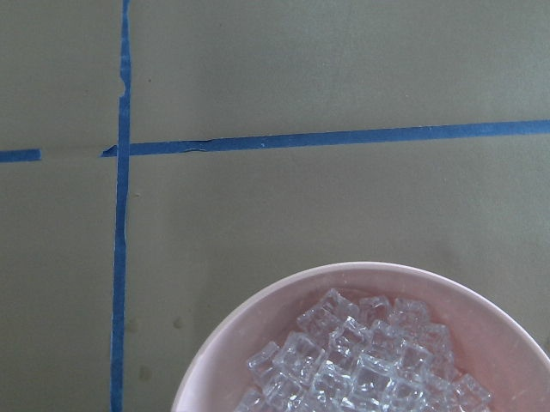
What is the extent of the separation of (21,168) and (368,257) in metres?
0.294

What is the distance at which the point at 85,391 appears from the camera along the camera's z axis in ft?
1.000

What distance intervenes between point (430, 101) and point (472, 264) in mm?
127

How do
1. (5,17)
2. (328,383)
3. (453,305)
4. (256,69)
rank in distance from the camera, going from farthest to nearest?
(5,17) > (256,69) > (328,383) > (453,305)

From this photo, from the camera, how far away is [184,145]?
1.055 ft

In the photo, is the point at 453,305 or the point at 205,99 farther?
the point at 205,99

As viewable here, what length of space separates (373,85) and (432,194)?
0.097 m

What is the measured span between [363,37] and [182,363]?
0.957 ft

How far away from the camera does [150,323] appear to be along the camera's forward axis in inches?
12.06

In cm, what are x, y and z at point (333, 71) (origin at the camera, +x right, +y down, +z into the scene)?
(4.6, -10.6, 31.8)

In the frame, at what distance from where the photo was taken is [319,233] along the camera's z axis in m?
0.303

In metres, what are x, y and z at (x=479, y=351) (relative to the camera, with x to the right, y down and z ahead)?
(0.120, 0.087, 0.234)

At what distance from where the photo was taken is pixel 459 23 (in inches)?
12.34

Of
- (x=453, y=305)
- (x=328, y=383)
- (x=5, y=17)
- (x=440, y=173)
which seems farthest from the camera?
(x=5, y=17)

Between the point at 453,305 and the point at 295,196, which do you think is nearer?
the point at 453,305

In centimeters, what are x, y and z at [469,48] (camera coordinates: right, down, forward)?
(15.1, -12.2, 31.0)

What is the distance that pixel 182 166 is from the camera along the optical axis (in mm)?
319

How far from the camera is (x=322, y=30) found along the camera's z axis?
32.3cm

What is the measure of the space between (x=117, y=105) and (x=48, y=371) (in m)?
0.219

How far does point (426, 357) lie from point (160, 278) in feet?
0.649

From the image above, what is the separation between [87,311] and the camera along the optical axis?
312mm

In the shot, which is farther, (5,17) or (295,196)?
(5,17)

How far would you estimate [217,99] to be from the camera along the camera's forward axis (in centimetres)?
32.4
